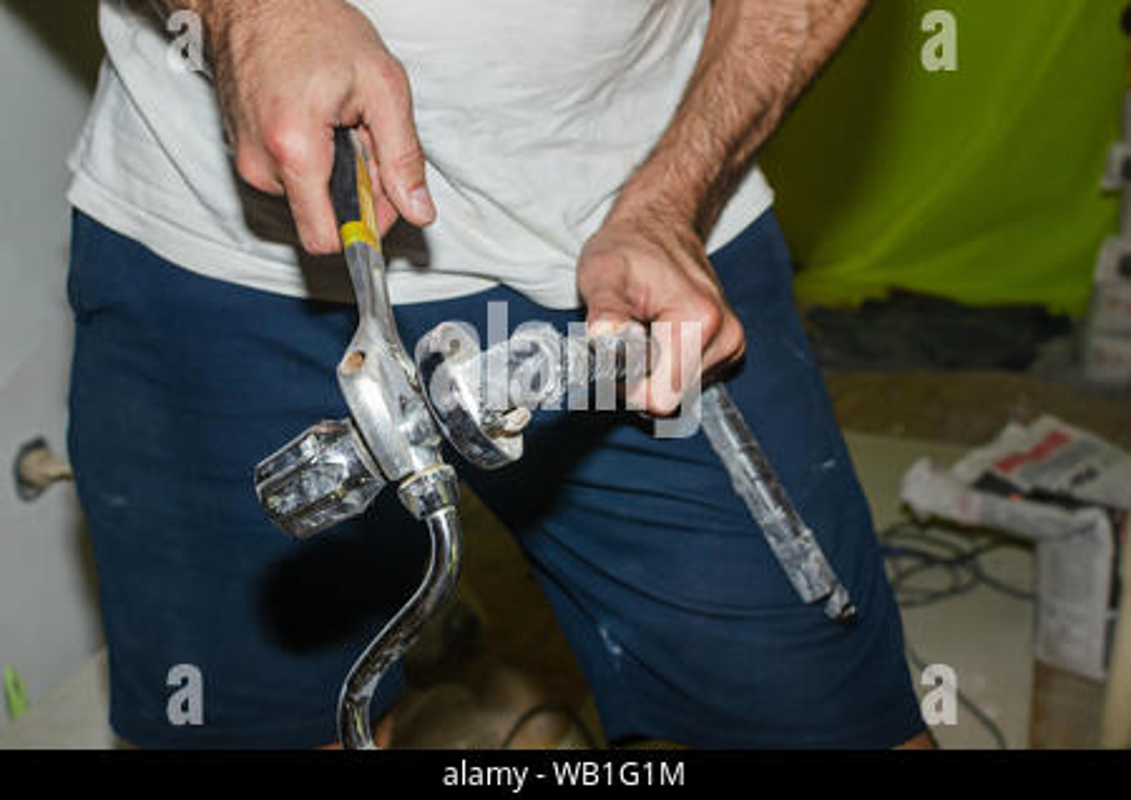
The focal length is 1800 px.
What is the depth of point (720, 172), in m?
1.123
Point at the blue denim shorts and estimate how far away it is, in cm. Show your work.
Position in the image: (566, 506)
Edges: (76, 461), (890, 597)
Size in the image = sqrt((890 - 76)^2 + (597 - 461)^2) = 825 px
Real size ≈ 53.7 cm
Distance from the camera = focal length * real size / size in the image = 1800 * 53.7 / 825 = 117.2 cm
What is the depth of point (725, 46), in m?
1.138
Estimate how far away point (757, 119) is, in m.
1.139
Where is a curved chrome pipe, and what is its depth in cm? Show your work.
Position in the image: (400, 630)
Edges: (343, 745), (458, 516)
Size in the image = sqrt((458 - 343)^2 + (745 - 516)^2) = 256 px
Real size ≈ 13.1 cm
Distance from the camera = focal length * real size / size in the image = 1800 * 13.1 / 256 = 92.1 cm
